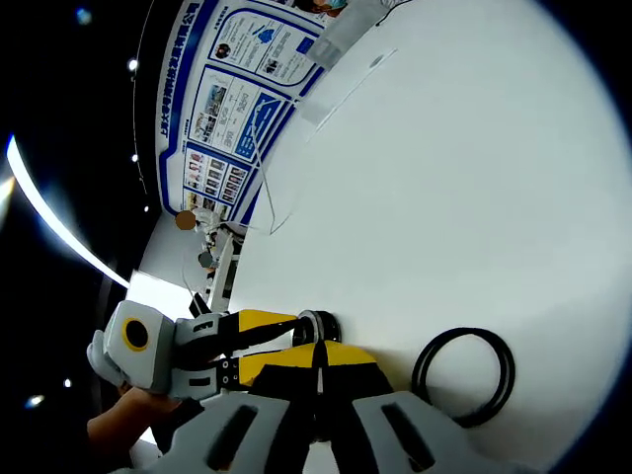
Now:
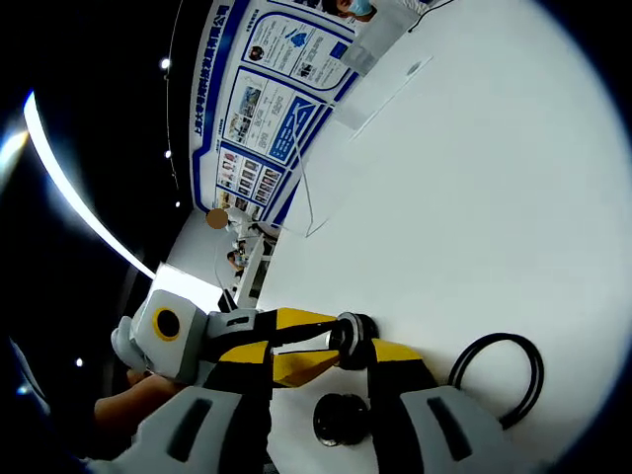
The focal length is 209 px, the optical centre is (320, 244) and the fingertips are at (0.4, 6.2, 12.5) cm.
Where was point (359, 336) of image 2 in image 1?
[320, 334]
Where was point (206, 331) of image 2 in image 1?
[175, 338]
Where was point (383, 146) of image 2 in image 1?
[342, 139]
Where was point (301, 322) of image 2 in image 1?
[262, 323]
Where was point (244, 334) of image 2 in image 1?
[210, 339]
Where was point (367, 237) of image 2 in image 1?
[327, 231]
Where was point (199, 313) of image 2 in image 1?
[167, 321]
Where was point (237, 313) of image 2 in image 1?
[202, 318]
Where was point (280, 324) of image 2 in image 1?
[243, 326]
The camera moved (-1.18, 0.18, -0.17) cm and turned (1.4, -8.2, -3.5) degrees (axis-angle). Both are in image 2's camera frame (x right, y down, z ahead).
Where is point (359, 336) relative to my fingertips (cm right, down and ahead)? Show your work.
Match in image 1: (320, 334)
Lens distortion: too large to triangulate
Estimated depth ≈ 12.6 cm
Right of the camera ≈ 2.6 cm
Down from the camera ≈ 6.1 cm
From the fingertips = (right, down, depth) − fingertips = (2.6, 6.1, 12.6) − (0.4, 6.2, 12.5) = (2.2, -0.1, 0.1) cm
Would the fingertips close on that exact spot? maybe
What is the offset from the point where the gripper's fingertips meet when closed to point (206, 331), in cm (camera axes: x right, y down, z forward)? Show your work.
Match in image 1: (175, 338)
Lens distortion: too large to triangulate
Estimated depth ≈ 16.0 cm
Right of the camera ≈ -10.4 cm
Down from the camera ≈ 8.0 cm
From the fingertips = (right, down, depth) − fingertips = (-10.4, 8.0, 16.0) − (0.4, 6.2, 12.5) = (-10.8, 1.8, 3.5) cm
Would the fingertips close on that exact spot? no
